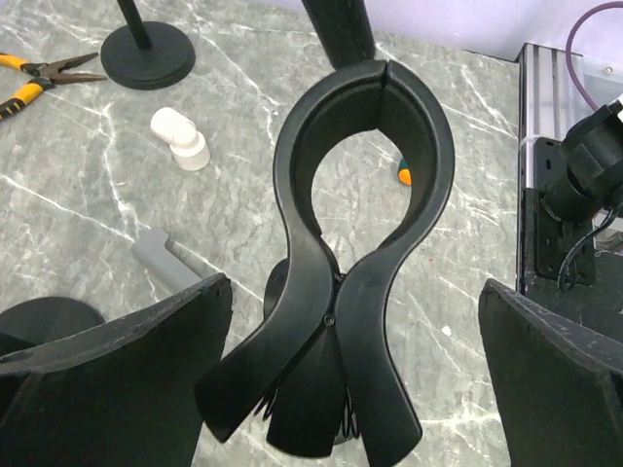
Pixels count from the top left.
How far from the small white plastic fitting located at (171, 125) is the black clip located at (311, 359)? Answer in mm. ~416 mm
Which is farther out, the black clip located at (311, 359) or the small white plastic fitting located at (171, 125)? the small white plastic fitting
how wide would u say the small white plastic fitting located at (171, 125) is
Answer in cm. ~3.4 cm
